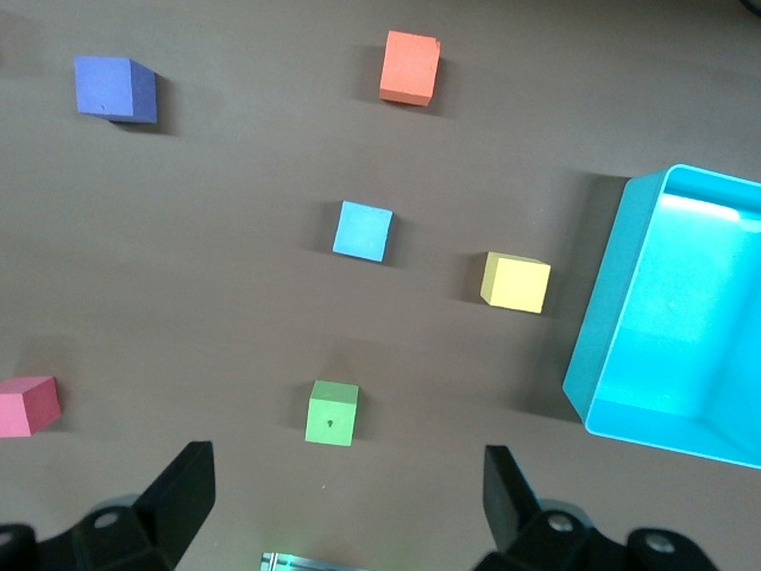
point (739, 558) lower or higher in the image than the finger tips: Lower.
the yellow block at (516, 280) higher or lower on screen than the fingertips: Higher.
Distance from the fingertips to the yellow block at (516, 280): 42.9cm.
